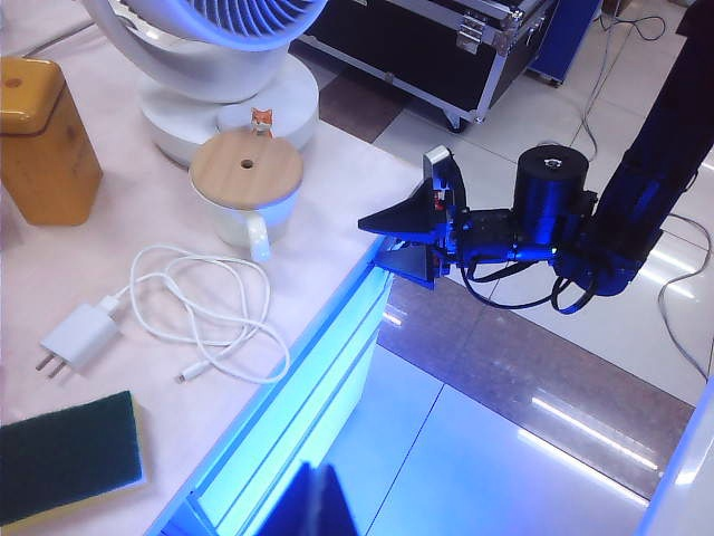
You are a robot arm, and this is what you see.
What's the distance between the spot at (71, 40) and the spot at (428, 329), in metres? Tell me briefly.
I'd say 1.00 m.
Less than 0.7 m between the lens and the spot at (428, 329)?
No.
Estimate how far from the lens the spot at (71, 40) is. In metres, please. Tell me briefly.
Estimated at 0.70 m.
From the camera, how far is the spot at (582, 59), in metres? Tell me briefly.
Its depth is about 2.34 m.
